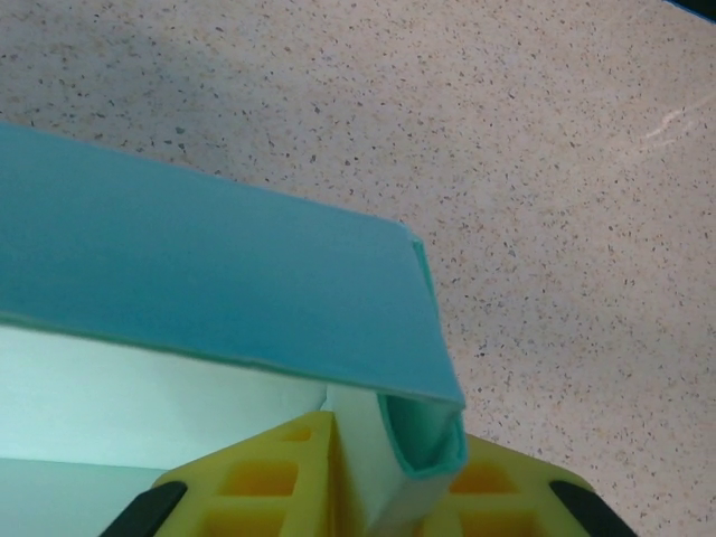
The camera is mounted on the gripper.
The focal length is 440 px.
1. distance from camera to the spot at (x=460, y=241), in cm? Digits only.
26.9
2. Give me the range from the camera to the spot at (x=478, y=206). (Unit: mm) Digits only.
279
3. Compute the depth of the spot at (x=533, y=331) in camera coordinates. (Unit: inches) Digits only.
10.7
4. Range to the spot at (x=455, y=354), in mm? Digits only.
251
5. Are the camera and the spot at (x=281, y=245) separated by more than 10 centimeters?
No
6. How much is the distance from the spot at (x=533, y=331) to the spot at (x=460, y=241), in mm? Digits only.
72
